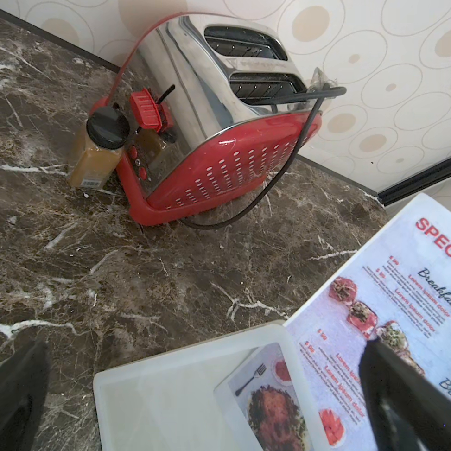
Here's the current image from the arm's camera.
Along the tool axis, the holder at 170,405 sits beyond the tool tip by 8cm.
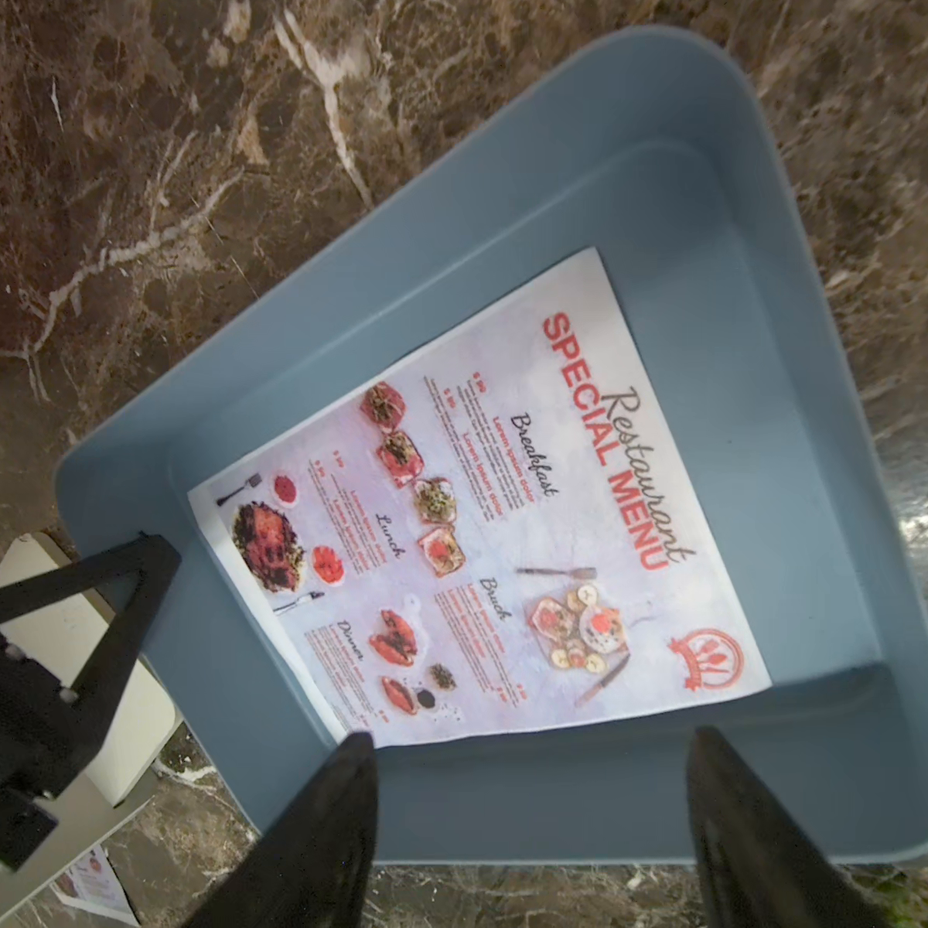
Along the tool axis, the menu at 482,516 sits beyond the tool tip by 10cm.
